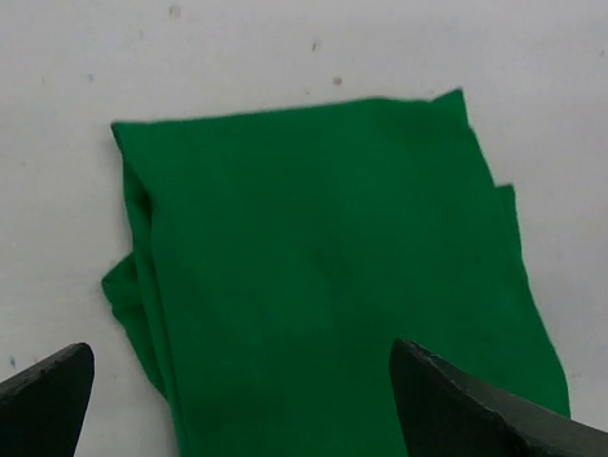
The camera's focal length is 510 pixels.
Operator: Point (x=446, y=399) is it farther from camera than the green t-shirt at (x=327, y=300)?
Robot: no
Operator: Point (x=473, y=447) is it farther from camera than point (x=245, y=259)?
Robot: no
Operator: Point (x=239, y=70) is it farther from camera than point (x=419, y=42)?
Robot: no
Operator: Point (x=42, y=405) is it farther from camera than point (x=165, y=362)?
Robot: no
